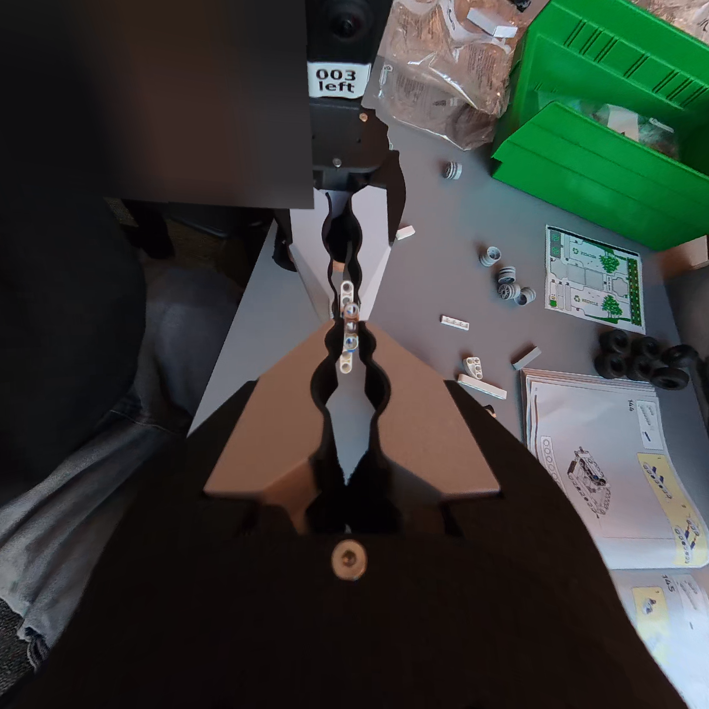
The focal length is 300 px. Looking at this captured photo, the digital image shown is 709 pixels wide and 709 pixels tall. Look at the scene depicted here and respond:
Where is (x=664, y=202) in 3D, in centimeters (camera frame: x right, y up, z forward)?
(35.6, 17.4, 34.2)

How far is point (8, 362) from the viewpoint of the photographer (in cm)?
23.3

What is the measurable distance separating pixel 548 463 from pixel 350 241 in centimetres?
29.1

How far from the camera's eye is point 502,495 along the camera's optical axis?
63 millimetres

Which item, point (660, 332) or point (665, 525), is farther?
point (660, 332)

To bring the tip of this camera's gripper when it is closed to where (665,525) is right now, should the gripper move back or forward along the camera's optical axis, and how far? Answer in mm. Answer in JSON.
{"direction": "forward", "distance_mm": 138}

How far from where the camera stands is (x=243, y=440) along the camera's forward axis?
0.08 meters

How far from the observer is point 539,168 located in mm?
349

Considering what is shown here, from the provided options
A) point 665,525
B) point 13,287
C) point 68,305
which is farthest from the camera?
point 665,525

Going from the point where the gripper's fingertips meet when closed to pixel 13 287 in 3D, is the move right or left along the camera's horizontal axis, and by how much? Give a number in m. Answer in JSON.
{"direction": "left", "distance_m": 0.255}

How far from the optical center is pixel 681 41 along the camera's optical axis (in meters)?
0.36

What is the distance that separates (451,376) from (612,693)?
284mm

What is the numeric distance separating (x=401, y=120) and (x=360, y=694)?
1.486 feet

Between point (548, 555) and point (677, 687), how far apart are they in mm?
445

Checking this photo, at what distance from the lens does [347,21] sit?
0.459 feet

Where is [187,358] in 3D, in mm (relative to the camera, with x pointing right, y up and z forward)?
(-215, -5, 382)

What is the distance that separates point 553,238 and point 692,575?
39.7 cm

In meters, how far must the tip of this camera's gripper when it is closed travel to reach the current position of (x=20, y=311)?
0.27

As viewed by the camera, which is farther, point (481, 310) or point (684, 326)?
point (684, 326)

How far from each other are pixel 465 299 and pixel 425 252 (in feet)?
0.23

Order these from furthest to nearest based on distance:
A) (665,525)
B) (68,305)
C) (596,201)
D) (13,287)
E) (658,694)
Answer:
(596,201)
(665,525)
(68,305)
(13,287)
(658,694)

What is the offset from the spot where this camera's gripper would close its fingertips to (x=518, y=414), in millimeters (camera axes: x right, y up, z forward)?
(176, -79, 165)

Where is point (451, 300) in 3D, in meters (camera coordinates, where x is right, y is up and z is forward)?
(0.108, 0.060, 0.332)

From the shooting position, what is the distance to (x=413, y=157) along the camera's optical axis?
364 millimetres

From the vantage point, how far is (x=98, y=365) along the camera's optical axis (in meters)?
0.30

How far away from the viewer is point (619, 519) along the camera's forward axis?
0.933 ft
